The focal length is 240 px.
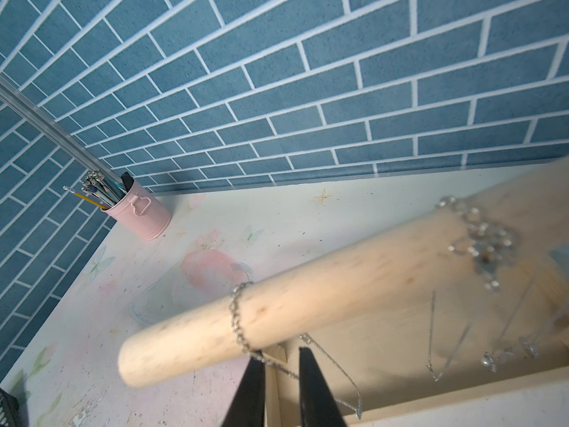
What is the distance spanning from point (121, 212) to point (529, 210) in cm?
60.9

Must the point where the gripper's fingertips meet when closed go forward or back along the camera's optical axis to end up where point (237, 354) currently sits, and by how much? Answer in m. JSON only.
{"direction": "back", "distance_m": 0.021}

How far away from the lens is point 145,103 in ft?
1.556

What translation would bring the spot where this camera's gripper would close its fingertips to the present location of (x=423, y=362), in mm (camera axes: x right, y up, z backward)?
(146, -90, -156)

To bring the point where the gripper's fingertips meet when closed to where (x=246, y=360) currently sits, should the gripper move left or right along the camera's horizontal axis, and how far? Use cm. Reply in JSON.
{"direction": "left", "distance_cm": 4.9}

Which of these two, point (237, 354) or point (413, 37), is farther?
point (413, 37)

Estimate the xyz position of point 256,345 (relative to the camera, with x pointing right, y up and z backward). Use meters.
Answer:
(-0.008, -0.037, -0.071)

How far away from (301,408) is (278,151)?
431 millimetres

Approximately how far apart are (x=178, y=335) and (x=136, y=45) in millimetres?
467

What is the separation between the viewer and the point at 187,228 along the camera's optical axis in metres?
0.544

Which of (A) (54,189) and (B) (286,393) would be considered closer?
(B) (286,393)

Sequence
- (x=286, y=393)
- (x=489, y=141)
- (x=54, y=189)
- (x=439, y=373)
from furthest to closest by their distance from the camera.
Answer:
(x=54, y=189)
(x=489, y=141)
(x=286, y=393)
(x=439, y=373)

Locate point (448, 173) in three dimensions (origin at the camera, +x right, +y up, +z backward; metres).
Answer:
(0.241, 0.055, -0.365)

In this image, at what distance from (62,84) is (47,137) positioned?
0.213 metres

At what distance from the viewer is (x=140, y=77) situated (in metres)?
0.429

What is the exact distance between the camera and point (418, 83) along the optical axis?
31.5 centimetres

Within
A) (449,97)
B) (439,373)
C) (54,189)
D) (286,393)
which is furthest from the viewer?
(54,189)

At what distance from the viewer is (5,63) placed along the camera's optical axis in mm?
499

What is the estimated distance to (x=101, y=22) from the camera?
0.370 m

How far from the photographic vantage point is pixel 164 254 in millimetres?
525

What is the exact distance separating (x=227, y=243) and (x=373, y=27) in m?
0.377

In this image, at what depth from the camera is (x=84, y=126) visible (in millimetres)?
596

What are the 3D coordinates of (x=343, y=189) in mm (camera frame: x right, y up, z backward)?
(104, 39, -428)

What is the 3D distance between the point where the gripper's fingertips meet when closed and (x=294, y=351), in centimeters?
23.6

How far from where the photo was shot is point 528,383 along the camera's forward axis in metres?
0.211

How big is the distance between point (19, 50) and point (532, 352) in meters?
0.891

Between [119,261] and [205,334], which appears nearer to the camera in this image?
[205,334]
